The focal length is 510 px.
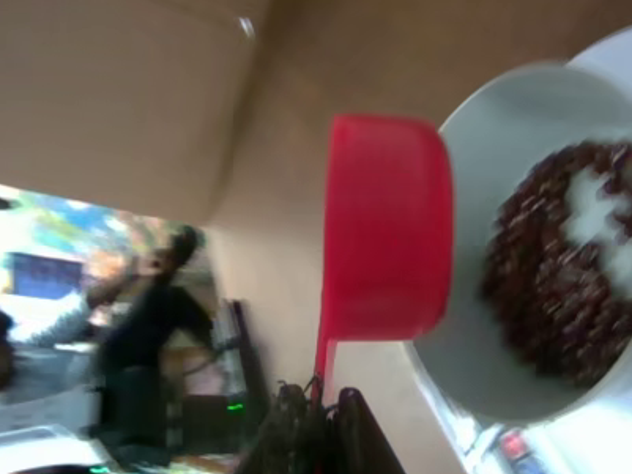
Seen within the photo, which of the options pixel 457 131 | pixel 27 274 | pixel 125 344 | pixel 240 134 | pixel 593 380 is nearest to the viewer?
pixel 593 380

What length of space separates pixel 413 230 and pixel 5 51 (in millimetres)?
936

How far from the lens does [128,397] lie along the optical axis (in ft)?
1.644

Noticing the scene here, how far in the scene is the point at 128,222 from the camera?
2664 mm

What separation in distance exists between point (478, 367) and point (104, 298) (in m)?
1.801

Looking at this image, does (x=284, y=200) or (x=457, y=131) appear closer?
(x=457, y=131)

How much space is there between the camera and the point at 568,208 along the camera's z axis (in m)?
0.195

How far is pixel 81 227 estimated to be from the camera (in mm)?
2574

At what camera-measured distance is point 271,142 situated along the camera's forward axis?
71.5cm

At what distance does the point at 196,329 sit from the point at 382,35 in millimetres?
1603

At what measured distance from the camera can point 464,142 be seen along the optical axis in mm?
209

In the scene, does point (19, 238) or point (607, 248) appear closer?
point (607, 248)

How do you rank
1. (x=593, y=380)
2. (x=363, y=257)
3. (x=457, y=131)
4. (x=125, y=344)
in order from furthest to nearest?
(x=125, y=344) → (x=457, y=131) → (x=593, y=380) → (x=363, y=257)

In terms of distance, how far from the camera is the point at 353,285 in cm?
9.7

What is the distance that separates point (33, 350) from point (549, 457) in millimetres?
1878

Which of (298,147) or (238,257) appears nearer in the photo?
(298,147)

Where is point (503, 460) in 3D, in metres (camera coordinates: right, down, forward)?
(0.088, 0.104, 0.237)

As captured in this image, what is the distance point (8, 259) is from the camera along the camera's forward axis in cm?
240.9

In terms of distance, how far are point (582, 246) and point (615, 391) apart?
0.054m

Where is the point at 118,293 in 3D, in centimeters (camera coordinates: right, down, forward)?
(-69.6, 20.0, 183.4)

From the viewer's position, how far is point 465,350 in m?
0.203

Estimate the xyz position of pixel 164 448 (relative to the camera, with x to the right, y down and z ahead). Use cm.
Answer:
(-14.4, 20.1, 49.4)
